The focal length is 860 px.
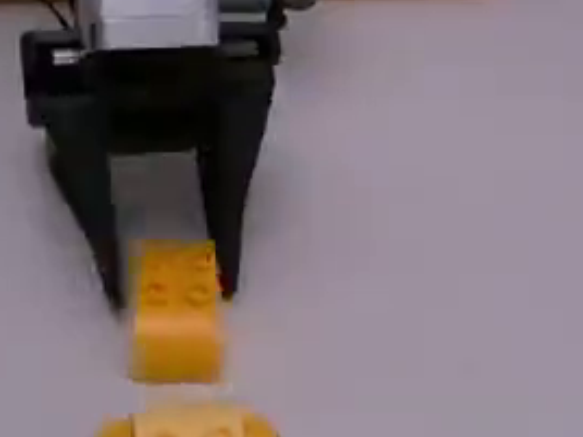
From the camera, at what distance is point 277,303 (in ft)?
1.117

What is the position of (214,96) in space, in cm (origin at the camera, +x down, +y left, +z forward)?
(-4.5, 2.9, 31.6)

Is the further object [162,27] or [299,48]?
[299,48]

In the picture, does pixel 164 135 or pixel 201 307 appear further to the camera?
pixel 164 135

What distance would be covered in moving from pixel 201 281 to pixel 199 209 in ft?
0.211

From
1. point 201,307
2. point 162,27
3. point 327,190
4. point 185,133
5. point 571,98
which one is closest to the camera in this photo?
point 162,27

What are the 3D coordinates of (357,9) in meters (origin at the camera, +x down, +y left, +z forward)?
(-0.124, -0.038, 0.511)

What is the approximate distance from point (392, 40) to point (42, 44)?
0.240 metres

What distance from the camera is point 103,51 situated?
0.251m

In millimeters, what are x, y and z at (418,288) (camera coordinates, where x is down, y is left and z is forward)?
(28, -50, 357)

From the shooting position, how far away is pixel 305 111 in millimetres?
431

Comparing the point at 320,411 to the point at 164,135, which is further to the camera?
the point at 164,135

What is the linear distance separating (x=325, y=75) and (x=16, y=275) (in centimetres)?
20.4

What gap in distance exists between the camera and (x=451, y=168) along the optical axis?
0.414 metres

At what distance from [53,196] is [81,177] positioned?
0.069 meters

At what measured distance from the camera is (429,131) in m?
0.434

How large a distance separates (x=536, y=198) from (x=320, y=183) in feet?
0.325

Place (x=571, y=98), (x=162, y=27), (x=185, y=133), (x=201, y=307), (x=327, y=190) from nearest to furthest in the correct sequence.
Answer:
1. (x=162, y=27)
2. (x=201, y=307)
3. (x=185, y=133)
4. (x=327, y=190)
5. (x=571, y=98)

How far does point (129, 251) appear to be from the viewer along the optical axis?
34.9 centimetres

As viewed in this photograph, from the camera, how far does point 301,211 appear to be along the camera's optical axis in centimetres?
37.9

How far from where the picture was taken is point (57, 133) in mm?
299

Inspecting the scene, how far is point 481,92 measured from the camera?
18.23 inches

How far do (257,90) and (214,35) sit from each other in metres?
0.059
